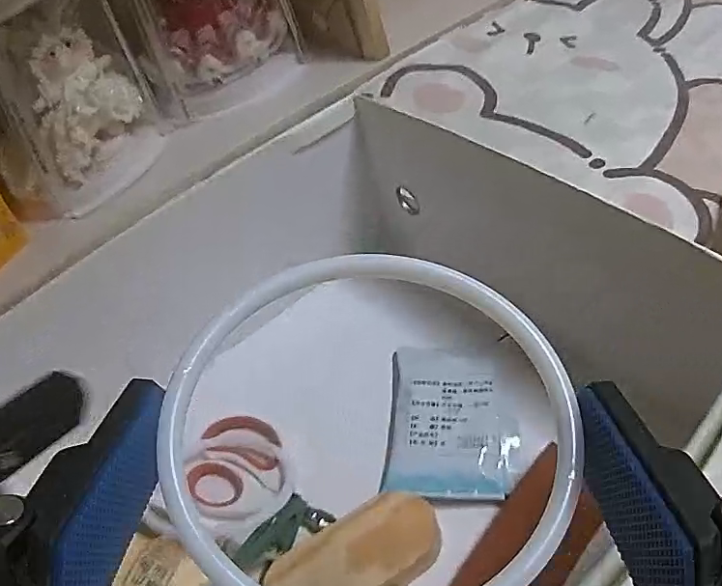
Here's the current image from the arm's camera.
camera to the surface at [154, 161] distance pls
A) 0.325 m
B) 0.195 m
C) 0.540 m
C)
Now find how far the surface at [164, 97] is from the surface at [154, 161].
A) 0.035 m
B) 0.071 m
B)
what depth is the surface at [641, 243] at
A) 0.232 m
B) 0.147 m
A)
How distant is the surface at [462, 180] from the surface at [641, 243]?
A) 0.060 m
B) 0.110 m
C) 0.201 m
D) 0.033 m
B)
